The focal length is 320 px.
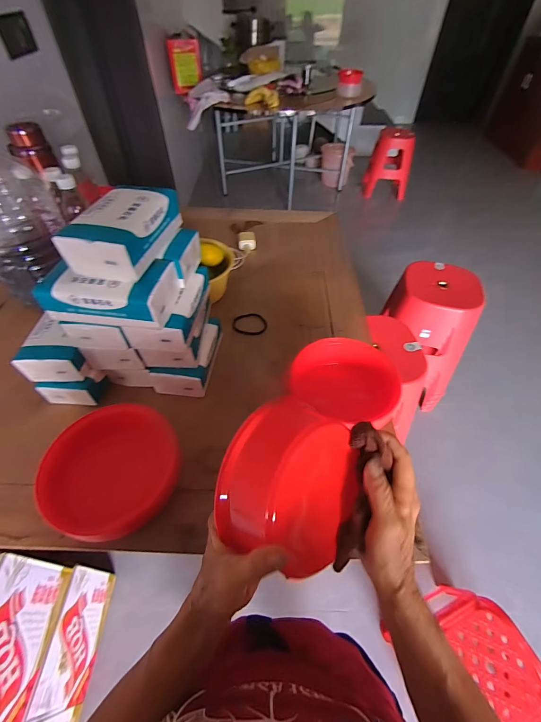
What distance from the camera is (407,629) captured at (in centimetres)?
27.3

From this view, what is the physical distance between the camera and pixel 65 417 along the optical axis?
0.616 meters

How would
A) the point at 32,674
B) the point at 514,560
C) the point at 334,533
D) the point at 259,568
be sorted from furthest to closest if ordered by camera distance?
1. the point at 514,560
2. the point at 32,674
3. the point at 334,533
4. the point at 259,568

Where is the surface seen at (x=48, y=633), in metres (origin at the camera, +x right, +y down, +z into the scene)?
(-0.545, 0.670, 0.781)

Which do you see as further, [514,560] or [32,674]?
[514,560]

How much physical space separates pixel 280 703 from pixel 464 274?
1.348 m

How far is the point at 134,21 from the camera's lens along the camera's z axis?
5.878 ft

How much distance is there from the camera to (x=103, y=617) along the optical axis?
3.408 ft

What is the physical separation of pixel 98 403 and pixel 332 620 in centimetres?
100.7

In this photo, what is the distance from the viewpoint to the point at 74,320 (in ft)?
1.476

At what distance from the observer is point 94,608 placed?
980mm

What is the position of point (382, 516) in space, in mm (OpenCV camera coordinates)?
(98, 136, 277)

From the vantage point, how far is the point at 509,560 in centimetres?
129.3

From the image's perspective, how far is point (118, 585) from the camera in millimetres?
1101

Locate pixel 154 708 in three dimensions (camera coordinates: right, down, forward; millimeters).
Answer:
(-97, 290, 265)

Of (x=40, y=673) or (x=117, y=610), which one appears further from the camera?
(x=117, y=610)

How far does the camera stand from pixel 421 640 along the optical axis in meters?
0.269

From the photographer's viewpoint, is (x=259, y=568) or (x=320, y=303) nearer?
(x=259, y=568)

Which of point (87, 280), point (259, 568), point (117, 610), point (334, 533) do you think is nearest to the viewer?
point (259, 568)

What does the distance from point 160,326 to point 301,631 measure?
17.09 inches

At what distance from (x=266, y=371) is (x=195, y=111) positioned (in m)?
2.305

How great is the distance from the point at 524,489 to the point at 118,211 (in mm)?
1904

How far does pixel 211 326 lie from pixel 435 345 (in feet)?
3.214
